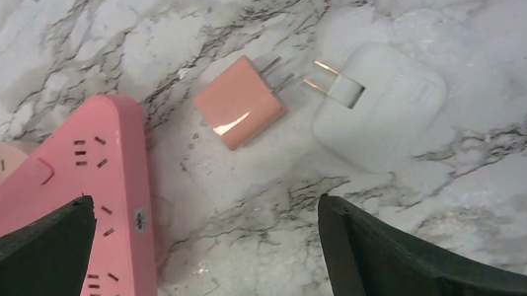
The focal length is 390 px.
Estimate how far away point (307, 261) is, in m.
0.254
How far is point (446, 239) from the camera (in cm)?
22.7
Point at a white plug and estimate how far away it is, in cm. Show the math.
Position in the image: (384, 100)
Endpoints: (336, 153), (398, 52)
Span in pixels = sqrt((398 - 336)**2 + (153 - 52)**2) = 119 px
Physical span ~ 6.6 cm
Distance from the camera = focal length * physical span / span in pixels = 390 * 6.6 / 119 = 21.6 cm
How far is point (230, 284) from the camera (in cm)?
27.3
